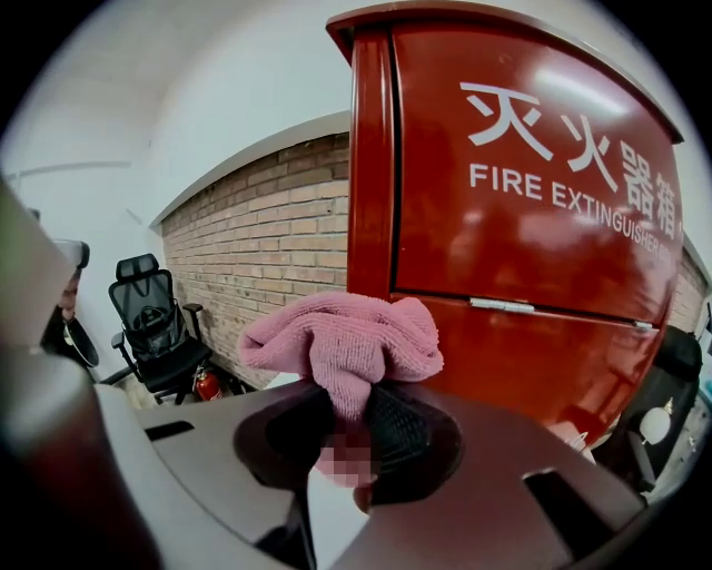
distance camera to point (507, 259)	6.2cm.
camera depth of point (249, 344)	9.0cm.
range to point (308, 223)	55.6cm.
